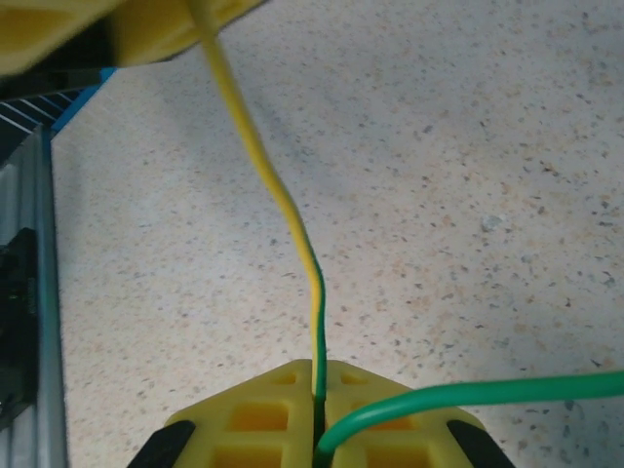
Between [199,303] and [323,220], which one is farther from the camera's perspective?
[199,303]

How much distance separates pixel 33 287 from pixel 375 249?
323 millimetres

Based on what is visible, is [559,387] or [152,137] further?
[152,137]

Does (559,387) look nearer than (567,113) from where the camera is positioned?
Yes

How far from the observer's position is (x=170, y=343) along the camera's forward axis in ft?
0.771

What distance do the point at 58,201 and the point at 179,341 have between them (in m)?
0.273

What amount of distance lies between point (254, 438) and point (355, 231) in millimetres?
146

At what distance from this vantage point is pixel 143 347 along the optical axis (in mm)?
245

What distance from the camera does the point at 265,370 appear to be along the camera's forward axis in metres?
0.193

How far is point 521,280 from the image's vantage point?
0.150m

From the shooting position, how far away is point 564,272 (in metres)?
0.143

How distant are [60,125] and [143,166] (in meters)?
0.289

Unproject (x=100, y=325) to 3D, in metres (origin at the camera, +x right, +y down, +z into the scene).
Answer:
(-0.156, 0.064, 0.278)

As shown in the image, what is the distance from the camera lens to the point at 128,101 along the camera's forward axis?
1.341ft

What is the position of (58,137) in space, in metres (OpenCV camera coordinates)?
(-0.319, -0.125, 0.473)

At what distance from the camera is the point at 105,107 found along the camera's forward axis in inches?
17.12

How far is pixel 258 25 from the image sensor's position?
1.082ft
